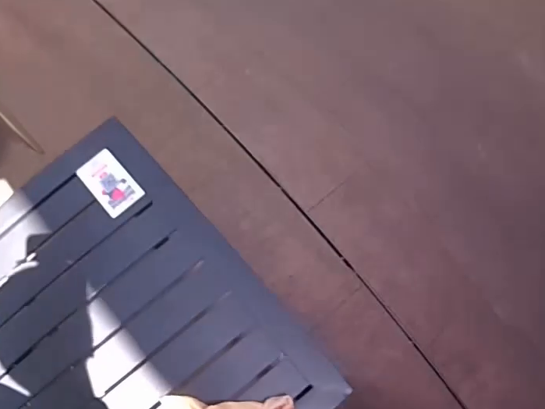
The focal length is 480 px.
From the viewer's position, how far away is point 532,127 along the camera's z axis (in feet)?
6.091

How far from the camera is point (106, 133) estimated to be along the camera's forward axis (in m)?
0.865

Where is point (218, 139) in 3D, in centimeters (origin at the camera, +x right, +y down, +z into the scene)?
(-19.6, -24.2, 176.0)

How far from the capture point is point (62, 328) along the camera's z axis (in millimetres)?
728

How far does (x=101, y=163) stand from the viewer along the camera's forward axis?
0.835 meters

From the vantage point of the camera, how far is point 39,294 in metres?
0.743

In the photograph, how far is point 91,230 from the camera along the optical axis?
79.1 centimetres

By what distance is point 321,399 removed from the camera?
0.744m

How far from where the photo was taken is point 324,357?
76.9cm

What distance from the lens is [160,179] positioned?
2.763ft

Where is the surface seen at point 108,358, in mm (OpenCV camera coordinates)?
(-268, 248, 722)
